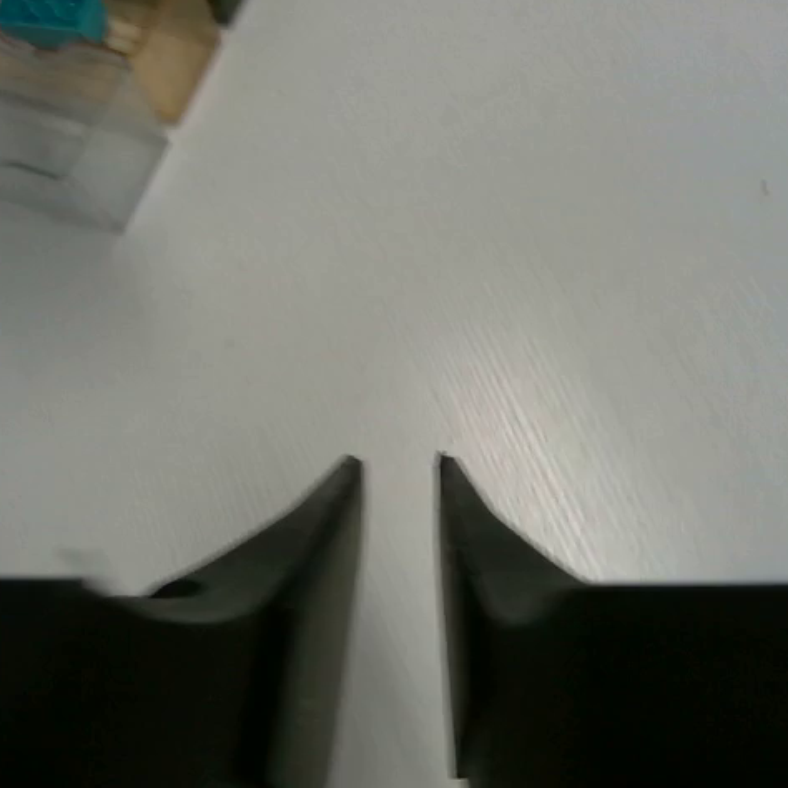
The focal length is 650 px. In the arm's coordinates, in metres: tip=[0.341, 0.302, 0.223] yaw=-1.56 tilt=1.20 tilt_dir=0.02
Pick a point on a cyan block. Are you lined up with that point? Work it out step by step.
Cyan block: pixel (49, 19)
Going straight down, the gripper lands at: (423, 547)
Gap right in the picture ≈ -0.245 m
Gap up in the picture ≈ 0.327 m
Picture right, in the arm's axes = (cos(yaw), sin(yaw)) = (cos(-1.56), sin(-1.56)) = (0.011, -1.000)
Picture up, in the arm's axes = (-sin(yaw), cos(yaw)) = (1.000, 0.011)
Move = gap right × picture right + gap up × picture up = -0.245 × (0.011, -1.000) + 0.327 × (1.000, 0.011) = (0.324, 0.249) m
Target = tip + move = (0.341, 0.302) + (0.324, 0.249) = (0.665, 0.551) m
Distance to move = √(0.324² + 0.249²) = 0.409 m
Lined up (within 0.02 m)? 0.409 ≥ 0.02, so no
